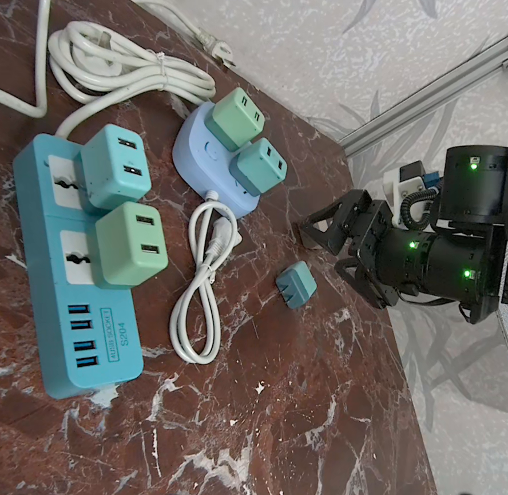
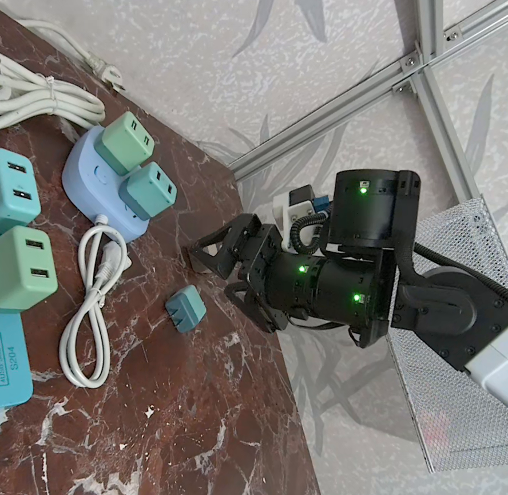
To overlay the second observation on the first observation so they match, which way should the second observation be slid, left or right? right
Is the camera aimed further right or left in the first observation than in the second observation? left
